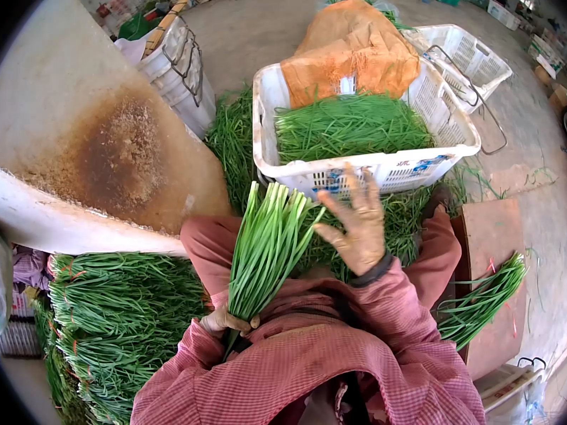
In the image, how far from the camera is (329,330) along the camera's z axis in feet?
0.83

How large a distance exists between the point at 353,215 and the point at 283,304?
0.24 metres

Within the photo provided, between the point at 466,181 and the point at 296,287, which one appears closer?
the point at 296,287

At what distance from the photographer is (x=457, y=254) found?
14.56 inches

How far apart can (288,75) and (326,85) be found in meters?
0.16

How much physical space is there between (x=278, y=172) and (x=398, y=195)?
0.55 meters

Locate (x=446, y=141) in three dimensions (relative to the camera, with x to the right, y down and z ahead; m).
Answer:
(0.587, -0.264, 0.594)

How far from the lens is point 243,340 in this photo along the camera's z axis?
34.0 cm

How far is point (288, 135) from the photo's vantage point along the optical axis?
0.80m

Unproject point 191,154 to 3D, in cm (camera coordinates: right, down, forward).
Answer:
(-29.5, -18.4, 63.0)

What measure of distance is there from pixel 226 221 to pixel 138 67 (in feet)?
2.18

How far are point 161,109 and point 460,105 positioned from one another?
915 mm

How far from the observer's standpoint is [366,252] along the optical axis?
0.886ft

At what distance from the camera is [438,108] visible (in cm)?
58.5

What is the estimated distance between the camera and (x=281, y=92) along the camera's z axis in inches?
29.85

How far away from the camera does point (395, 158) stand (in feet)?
1.61

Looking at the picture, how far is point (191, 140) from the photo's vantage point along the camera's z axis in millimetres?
643

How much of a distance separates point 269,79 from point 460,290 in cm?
103.8

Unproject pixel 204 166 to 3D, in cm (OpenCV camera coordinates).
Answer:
(-27.3, -15.6, 70.1)

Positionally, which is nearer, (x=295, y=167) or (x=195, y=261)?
(x=195, y=261)
